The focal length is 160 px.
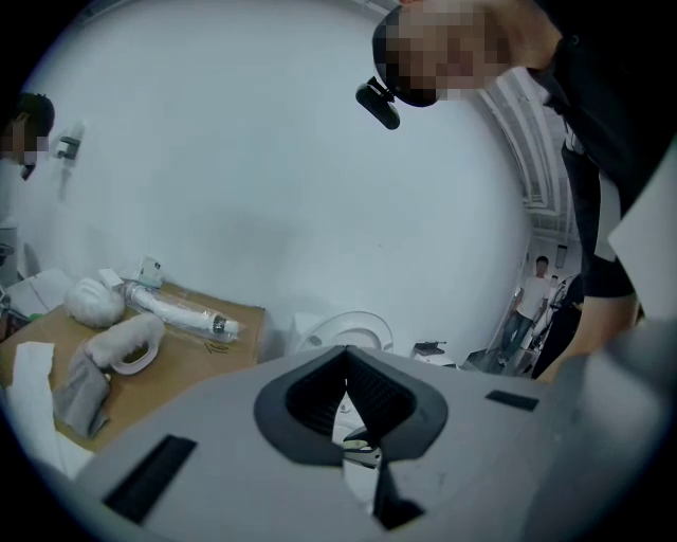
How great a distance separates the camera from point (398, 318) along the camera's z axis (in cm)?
83.2

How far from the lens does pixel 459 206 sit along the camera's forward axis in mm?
819

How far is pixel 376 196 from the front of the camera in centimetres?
62.5

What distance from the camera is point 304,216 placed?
0.553 meters

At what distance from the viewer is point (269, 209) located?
506mm

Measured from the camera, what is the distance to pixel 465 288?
1.046 metres

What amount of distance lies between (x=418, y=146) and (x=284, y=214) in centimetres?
73.0

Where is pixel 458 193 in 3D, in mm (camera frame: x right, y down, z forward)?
(731, -470, 792)

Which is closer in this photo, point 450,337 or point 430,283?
point 430,283

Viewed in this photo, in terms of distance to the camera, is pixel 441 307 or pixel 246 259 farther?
pixel 441 307

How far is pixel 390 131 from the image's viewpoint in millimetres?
568

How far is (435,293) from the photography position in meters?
0.901

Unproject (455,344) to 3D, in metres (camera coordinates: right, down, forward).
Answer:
(1.087, 0.706, 1.224)

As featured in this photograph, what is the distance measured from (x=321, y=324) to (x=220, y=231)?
0.458m

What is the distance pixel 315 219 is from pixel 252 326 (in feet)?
1.415

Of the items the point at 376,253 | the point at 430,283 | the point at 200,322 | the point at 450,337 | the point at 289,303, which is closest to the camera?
the point at 200,322

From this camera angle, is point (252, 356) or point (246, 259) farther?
point (246, 259)

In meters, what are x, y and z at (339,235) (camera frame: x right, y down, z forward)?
(-0.002, -0.133, 0.614)

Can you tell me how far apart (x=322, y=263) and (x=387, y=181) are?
1.482 ft

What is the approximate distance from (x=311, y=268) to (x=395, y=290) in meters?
0.438

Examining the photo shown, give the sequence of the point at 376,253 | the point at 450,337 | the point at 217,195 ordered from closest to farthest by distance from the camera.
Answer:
the point at 217,195 → the point at 376,253 → the point at 450,337

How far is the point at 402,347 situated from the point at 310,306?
68.0cm

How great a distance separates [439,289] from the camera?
909 mm
